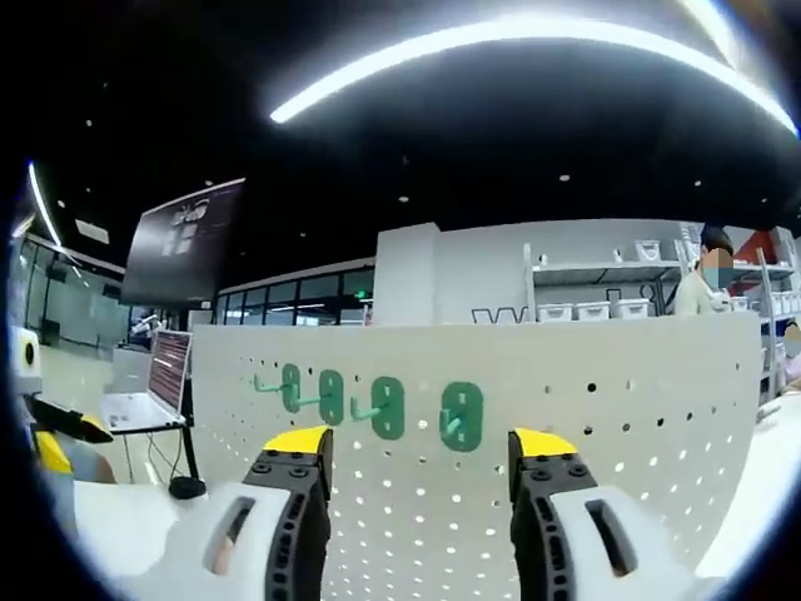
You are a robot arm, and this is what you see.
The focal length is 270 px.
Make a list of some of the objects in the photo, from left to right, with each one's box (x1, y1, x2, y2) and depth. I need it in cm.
green plastic hook: [349, 397, 383, 422]; 17.1 cm
green plastic hook: [439, 408, 463, 438]; 15.1 cm
white metal shelf: [532, 260, 681, 287]; 198.8 cm
white storage bin: [538, 303, 573, 323]; 184.7 cm
white storage bin: [574, 302, 611, 322]; 171.0 cm
white storage bin: [613, 298, 650, 319]; 157.3 cm

